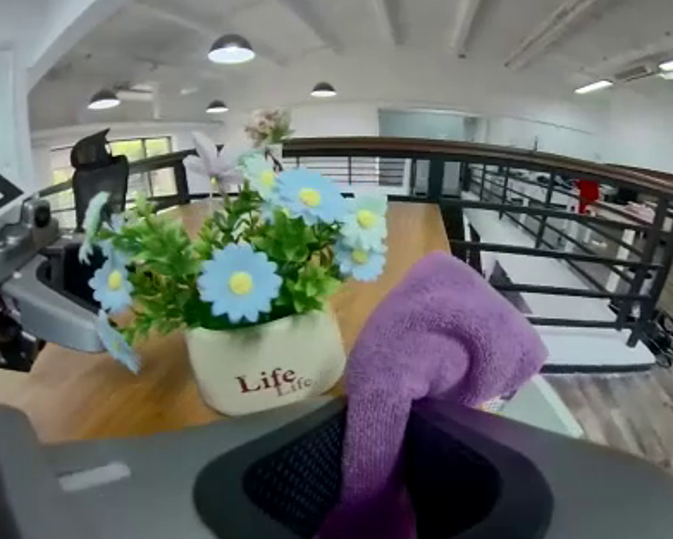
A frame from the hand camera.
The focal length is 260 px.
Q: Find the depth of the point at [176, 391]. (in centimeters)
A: about 21.6cm
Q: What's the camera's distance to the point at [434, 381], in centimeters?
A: about 9.1cm
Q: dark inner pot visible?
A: no
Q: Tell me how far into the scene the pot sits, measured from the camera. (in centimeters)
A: about 17.6cm
